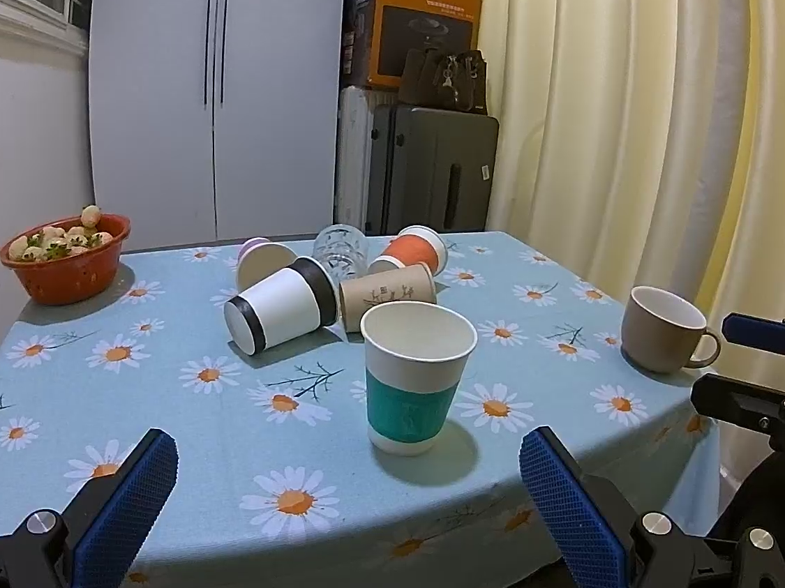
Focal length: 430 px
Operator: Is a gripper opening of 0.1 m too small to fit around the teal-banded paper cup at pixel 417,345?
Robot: no
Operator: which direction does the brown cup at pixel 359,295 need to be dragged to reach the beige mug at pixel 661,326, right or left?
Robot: right
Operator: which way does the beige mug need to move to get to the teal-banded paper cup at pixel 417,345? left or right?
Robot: left
